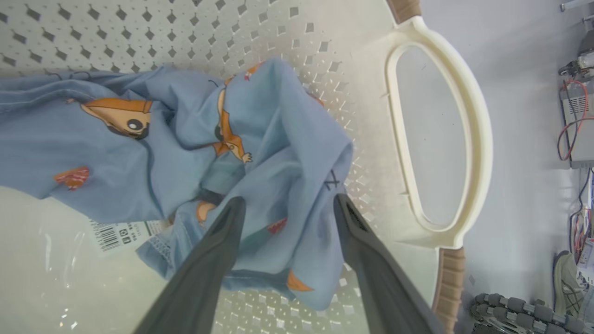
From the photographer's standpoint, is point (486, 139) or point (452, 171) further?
point (452, 171)

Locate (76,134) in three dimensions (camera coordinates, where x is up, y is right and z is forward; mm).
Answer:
(14, -114, 115)

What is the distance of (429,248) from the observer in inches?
4.46

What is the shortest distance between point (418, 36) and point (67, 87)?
0.177 m

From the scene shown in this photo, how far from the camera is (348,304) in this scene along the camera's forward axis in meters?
0.141

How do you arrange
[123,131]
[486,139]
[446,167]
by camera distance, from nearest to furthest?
[486,139], [123,131], [446,167]

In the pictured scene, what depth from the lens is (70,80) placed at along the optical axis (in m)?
0.116

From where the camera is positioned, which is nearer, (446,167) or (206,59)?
(206,59)

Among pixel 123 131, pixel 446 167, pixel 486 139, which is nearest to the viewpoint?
pixel 486 139

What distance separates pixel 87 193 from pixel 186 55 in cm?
9.8

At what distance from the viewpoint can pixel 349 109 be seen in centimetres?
13.1

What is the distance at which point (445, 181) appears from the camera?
14.60 inches

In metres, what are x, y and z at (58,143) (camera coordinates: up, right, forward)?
(0.009, -0.123, 0.113)

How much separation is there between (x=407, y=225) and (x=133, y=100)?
167mm

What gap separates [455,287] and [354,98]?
0.357 ft

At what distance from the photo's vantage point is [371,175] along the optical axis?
132 mm

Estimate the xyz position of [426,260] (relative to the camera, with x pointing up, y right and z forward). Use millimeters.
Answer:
(-51, 67, 115)

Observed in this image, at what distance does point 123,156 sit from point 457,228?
17.4cm

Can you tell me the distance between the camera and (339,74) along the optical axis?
0.416 ft

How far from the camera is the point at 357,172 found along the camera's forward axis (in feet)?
0.459

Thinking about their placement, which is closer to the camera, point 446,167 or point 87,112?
point 87,112

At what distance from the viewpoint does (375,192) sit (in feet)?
0.433
